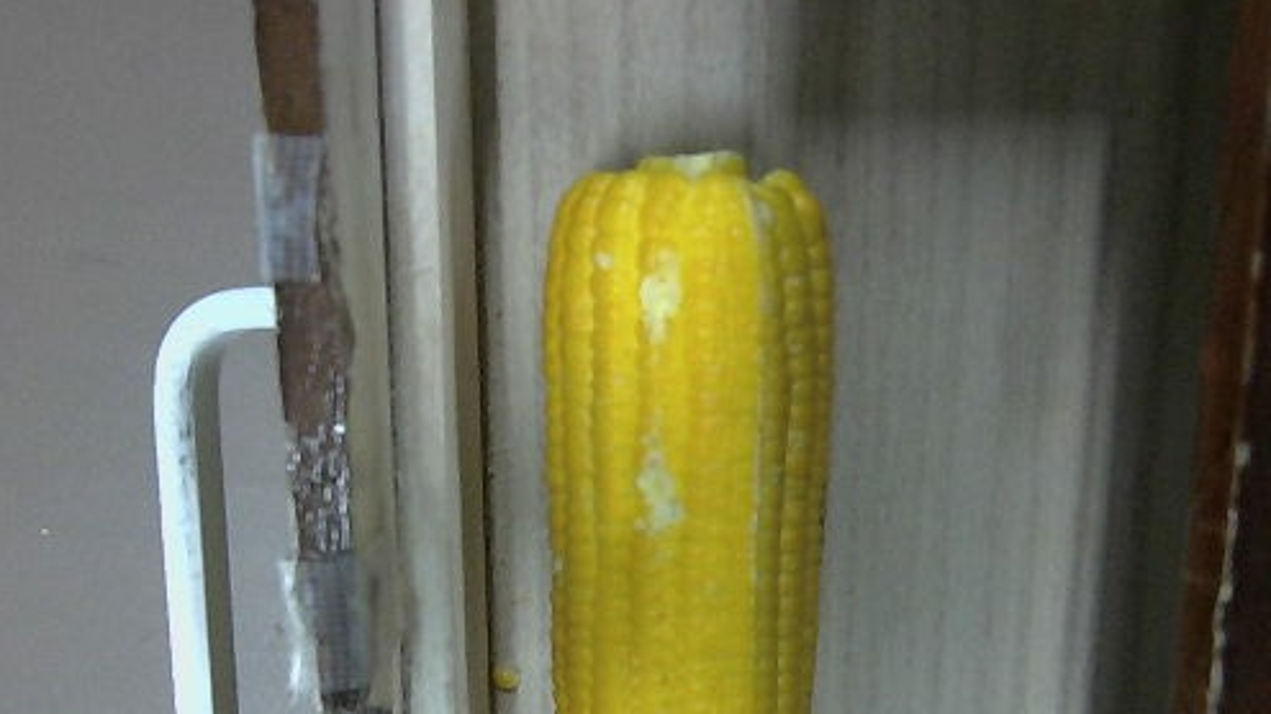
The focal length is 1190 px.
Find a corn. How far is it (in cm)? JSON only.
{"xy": [691, 268], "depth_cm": 18.9}
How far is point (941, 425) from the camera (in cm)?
24.0
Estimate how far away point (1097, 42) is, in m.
0.223
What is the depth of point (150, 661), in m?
0.374
